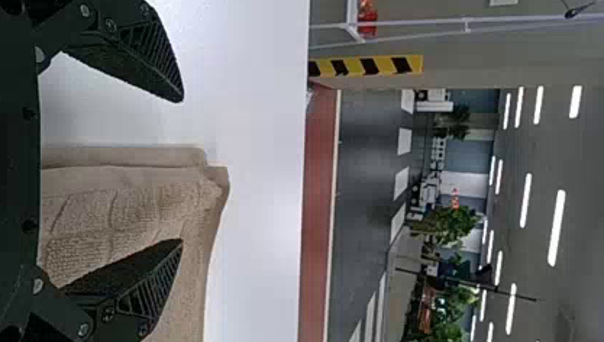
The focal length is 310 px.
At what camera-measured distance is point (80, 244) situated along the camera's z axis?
0.597 feet

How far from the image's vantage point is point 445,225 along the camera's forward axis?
27.720 feet

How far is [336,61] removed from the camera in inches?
77.46

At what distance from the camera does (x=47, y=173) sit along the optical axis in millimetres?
163

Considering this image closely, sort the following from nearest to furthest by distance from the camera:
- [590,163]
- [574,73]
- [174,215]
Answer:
[174,215] → [574,73] → [590,163]

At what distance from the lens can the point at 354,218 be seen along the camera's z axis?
157.61 inches

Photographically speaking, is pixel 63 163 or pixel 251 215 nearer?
pixel 63 163

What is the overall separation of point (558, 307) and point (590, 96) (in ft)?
10.451

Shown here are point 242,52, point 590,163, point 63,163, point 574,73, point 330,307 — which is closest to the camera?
point 63,163

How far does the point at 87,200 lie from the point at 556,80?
98.66 inches

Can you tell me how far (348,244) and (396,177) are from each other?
3.034 m

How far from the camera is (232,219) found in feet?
1.029

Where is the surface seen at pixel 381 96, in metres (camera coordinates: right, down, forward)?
(1.202, -1.126, 4.716)

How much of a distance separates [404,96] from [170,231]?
276.73 inches

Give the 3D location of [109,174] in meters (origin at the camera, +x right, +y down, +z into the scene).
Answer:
(-0.119, 0.002, 0.192)

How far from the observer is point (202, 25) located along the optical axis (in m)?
0.251

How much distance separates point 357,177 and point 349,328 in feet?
6.856

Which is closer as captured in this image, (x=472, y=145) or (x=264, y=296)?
(x=264, y=296)

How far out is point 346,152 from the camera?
3.466 m

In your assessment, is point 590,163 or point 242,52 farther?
point 590,163

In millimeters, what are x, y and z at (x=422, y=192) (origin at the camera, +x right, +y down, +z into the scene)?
(3493, 608, 9086)

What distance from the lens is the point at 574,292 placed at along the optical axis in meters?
4.261

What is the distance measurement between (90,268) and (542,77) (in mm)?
2356
